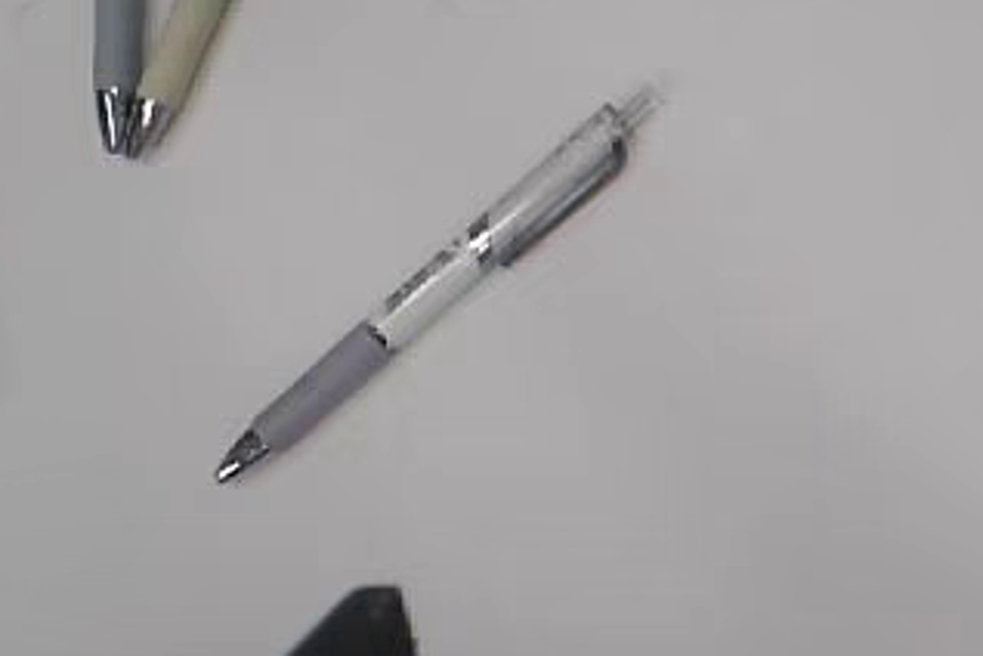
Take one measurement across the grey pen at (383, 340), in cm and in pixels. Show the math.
True size ≈ 15.0 cm
Edge pixels: (226, 481), (658, 96)
Apparent size = √((658 - 226)² + (481 - 96)²) = 579 px
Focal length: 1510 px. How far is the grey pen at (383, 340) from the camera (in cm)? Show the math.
Distance = focal length · true size / apparent size = 1510 · 15.0 / 579 = 39.1 cm
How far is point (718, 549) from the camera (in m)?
0.381
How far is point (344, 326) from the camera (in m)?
0.399
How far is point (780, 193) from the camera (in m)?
0.393
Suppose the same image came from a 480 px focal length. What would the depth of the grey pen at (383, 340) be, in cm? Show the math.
Distance = focal length · true size / apparent size = 480 · 15.0 / 579 = 12.4 cm
